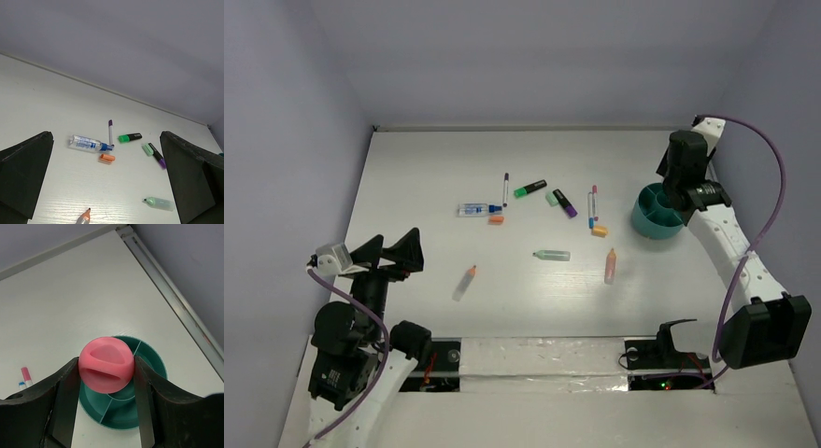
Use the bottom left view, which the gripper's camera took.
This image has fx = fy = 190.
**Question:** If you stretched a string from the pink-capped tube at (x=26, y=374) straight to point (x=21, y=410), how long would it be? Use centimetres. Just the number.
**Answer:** 36.8

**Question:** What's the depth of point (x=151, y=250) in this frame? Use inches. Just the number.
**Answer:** 20.2

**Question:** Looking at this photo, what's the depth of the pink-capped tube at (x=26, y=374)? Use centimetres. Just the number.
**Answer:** 38.4

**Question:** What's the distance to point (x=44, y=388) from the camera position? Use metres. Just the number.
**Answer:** 0.086

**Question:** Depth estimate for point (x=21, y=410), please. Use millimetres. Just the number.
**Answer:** 54

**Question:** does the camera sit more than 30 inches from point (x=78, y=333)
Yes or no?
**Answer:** no

